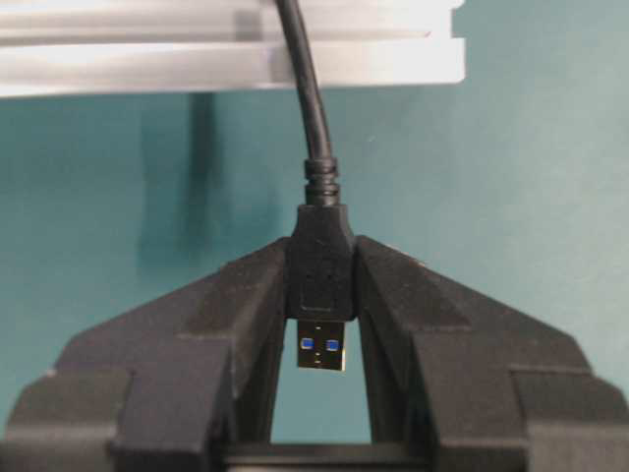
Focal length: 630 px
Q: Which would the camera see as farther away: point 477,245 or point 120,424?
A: point 477,245
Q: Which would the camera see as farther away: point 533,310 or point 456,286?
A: point 533,310
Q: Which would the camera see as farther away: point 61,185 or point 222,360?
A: point 61,185
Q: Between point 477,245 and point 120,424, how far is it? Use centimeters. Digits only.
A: 15.9
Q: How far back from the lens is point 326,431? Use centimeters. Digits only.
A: 21.2
